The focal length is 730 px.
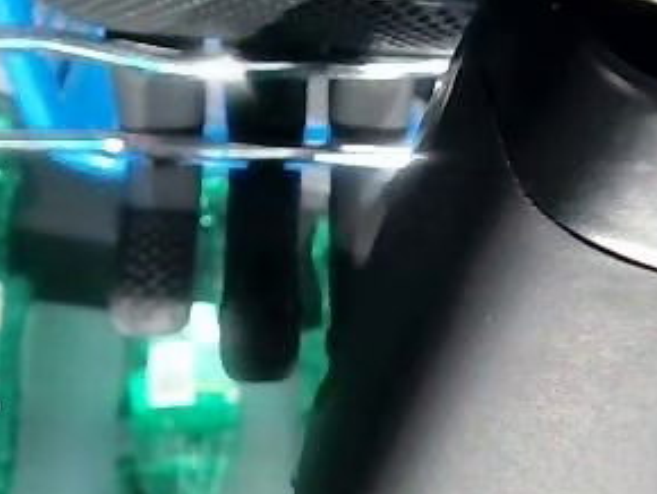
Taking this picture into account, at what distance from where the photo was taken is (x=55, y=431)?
0.57 meters

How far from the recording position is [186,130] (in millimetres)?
180

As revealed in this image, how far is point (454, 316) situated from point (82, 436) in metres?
0.57

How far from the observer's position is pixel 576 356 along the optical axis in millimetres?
75

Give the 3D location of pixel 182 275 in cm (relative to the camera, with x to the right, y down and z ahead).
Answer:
(-3.6, 0.7, 18.0)

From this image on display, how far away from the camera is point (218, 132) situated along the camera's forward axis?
0.18m

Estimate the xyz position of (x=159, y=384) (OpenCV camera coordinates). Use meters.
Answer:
(-0.088, 0.072, 0.387)

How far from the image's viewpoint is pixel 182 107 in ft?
0.58

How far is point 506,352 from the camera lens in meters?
0.07

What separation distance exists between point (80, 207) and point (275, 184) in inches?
12.39

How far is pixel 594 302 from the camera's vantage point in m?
0.07

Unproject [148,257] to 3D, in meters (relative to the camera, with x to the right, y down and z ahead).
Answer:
(-0.044, 0.003, 0.179)

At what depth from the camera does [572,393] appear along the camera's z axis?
7.7 cm

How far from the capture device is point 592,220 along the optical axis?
69 mm
